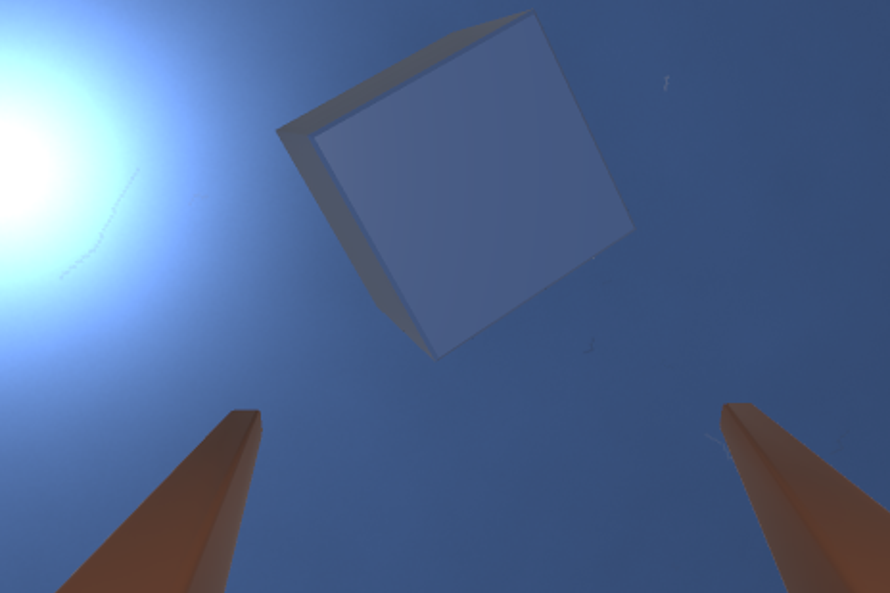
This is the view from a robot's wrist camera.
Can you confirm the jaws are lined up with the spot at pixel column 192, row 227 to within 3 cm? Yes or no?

No.

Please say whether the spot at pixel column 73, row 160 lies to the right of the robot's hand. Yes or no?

No.

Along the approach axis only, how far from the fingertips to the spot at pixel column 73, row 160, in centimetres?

About 1.0 cm.

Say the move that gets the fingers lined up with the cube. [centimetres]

Left 0.6 cm and up 5.0 cm.

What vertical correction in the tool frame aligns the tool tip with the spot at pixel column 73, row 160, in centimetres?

Up 4.7 cm.

